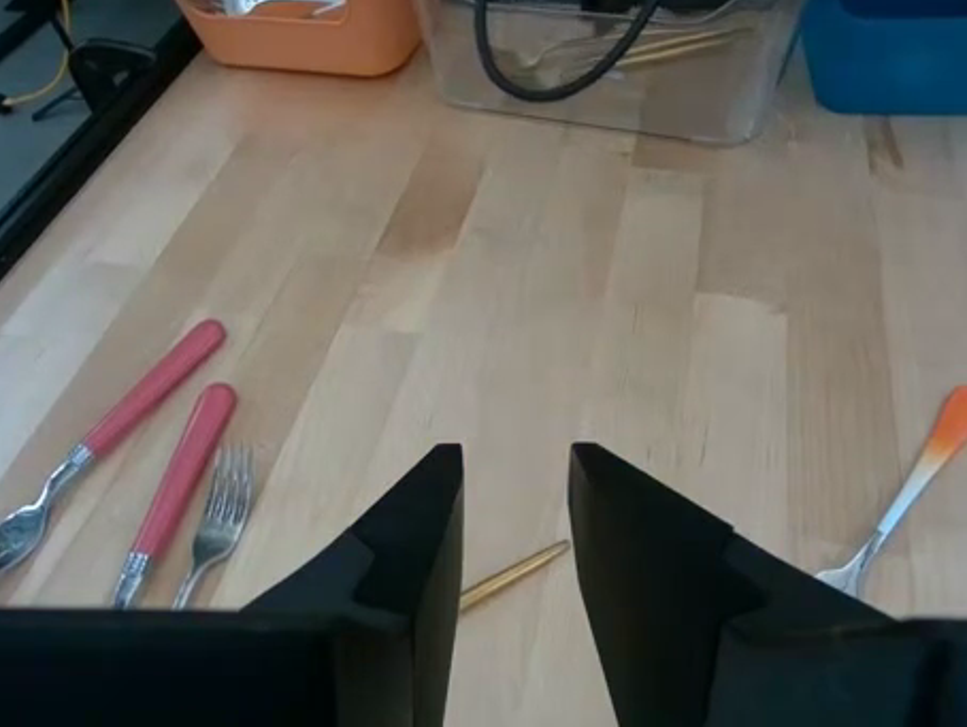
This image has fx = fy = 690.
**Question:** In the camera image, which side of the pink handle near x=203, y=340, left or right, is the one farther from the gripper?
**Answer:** left

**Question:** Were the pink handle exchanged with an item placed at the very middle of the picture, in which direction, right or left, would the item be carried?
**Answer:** left

